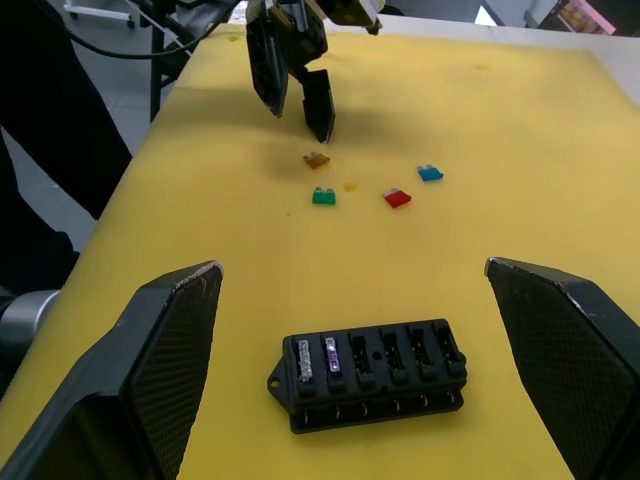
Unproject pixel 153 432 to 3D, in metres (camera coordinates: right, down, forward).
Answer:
(-0.027, 0.031, 0.062)

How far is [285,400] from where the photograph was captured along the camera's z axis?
7.81 inches

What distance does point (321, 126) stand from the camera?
36.1 cm

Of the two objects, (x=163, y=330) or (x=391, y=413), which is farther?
(x=391, y=413)

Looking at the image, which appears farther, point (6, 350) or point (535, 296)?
point (6, 350)

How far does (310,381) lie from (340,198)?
16.4 centimetres

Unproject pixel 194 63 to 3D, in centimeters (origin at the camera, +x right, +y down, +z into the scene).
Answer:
(-15.1, -21.2, 46.5)

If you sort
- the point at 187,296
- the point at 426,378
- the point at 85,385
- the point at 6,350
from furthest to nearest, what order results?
the point at 6,350 → the point at 426,378 → the point at 187,296 → the point at 85,385

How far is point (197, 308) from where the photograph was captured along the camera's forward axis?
83 mm

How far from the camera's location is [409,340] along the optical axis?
0.21 m

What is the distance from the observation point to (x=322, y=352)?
0.21 meters

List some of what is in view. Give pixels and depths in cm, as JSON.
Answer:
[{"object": "fuse box", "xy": [373, 376], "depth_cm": 19.7}, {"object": "small fuses", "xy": [397, 197], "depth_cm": 32.1}]

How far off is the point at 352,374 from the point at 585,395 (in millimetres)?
143

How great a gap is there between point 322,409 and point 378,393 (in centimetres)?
2.9

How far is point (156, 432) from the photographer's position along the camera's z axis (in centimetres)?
6.3

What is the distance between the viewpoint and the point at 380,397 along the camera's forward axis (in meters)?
0.20

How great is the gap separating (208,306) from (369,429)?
156 mm

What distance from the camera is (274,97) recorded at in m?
0.30
